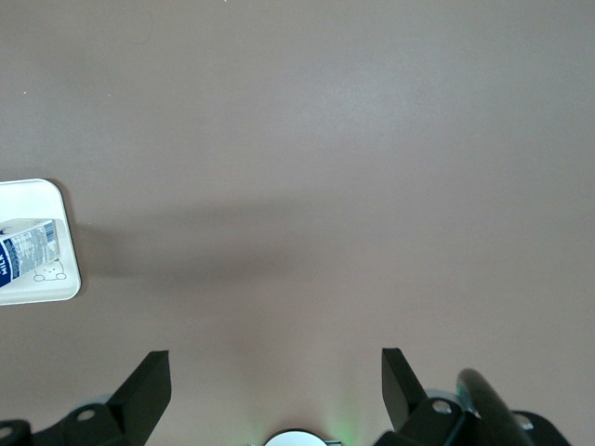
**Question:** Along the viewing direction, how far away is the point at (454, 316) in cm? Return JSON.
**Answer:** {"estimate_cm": 65.4}

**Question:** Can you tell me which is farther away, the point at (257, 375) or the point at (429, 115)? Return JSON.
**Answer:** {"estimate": "point at (257, 375)"}

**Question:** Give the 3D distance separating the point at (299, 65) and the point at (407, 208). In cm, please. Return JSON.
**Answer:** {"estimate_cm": 29.3}

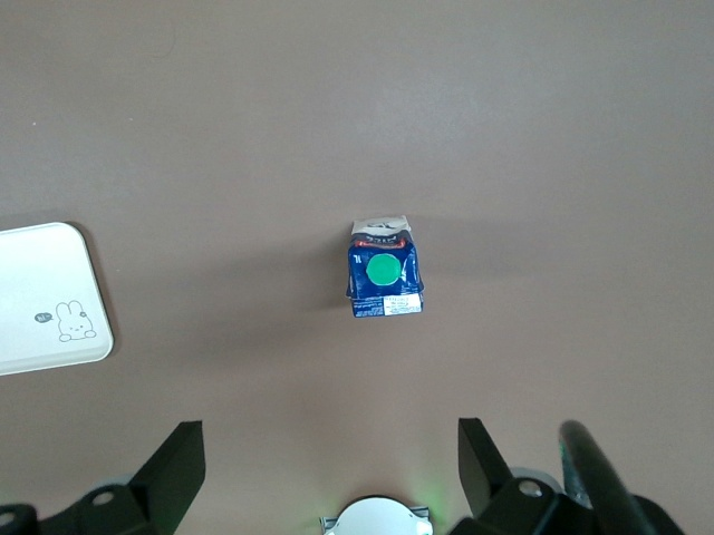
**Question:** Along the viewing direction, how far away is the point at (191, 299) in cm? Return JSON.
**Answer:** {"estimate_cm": 65.6}

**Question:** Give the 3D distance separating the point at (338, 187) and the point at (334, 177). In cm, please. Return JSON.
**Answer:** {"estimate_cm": 1.5}

